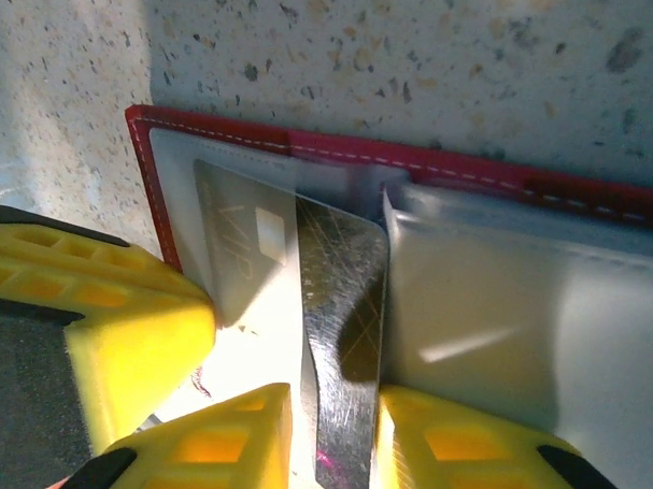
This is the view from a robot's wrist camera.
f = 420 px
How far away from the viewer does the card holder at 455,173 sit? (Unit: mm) Around 63 mm.
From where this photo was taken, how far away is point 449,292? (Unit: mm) Around 65 mm.
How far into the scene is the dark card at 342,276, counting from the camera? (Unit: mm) Around 78 mm.
